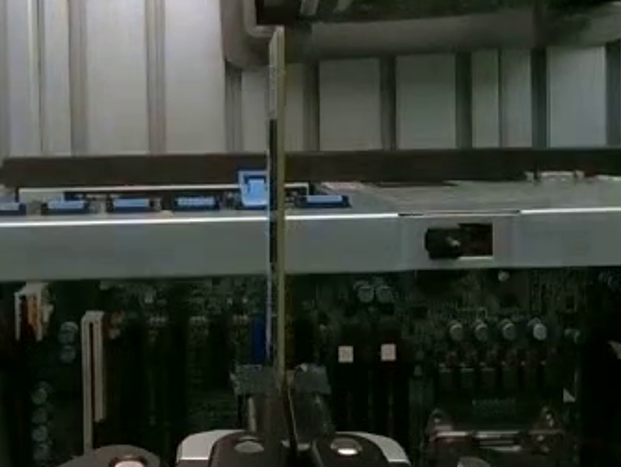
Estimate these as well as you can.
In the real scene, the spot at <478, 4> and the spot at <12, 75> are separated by 0.229 metres, point to point.
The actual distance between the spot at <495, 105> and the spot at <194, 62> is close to 0.158 metres.
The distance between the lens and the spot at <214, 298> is 0.363 metres.
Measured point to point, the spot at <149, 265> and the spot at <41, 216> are 0.038 metres apart.
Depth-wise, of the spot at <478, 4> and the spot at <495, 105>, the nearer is the spot at <478, 4>.
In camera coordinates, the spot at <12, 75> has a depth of 0.352 metres.
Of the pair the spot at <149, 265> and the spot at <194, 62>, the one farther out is the spot at <194, 62>.
